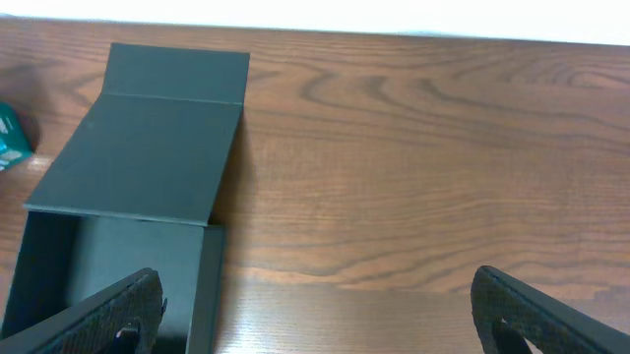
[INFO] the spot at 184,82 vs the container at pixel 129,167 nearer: the container at pixel 129,167
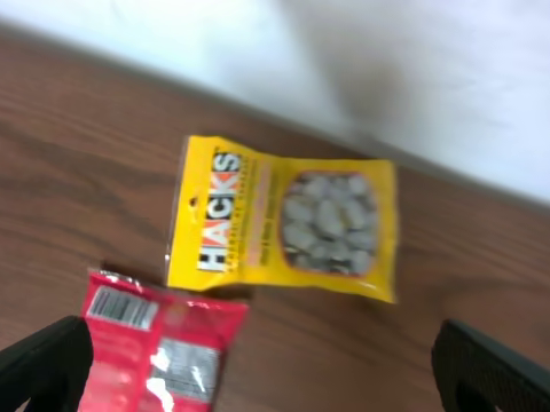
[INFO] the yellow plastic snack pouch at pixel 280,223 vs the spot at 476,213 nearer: the yellow plastic snack pouch at pixel 280,223
